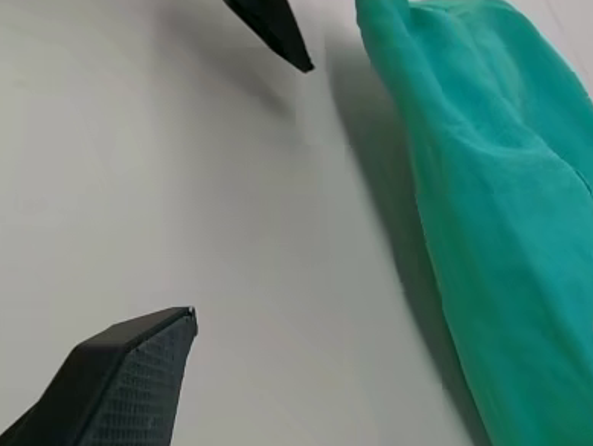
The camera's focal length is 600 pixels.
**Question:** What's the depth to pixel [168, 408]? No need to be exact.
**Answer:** 9 centimeters

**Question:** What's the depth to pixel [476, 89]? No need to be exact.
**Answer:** 23 centimeters

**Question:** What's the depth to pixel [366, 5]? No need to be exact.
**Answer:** 24 centimeters

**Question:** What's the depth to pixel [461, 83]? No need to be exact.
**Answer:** 23 centimeters

